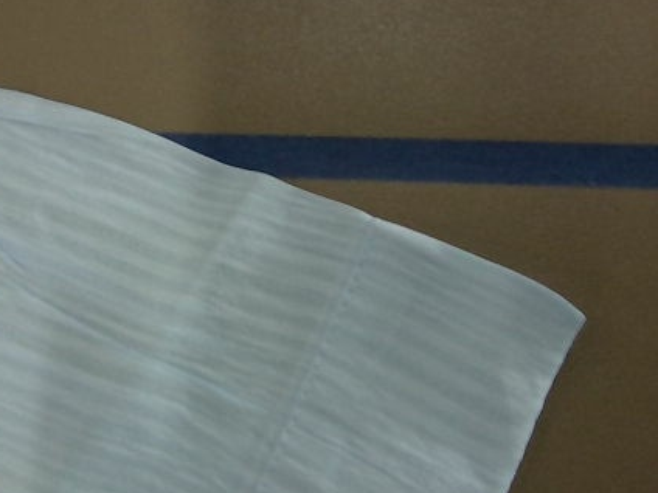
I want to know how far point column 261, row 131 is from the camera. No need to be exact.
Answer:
7 inches
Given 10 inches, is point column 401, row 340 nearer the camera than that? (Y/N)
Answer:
Y
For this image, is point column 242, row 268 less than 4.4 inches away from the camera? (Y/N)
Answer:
N
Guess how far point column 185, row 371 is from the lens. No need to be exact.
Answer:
6 inches
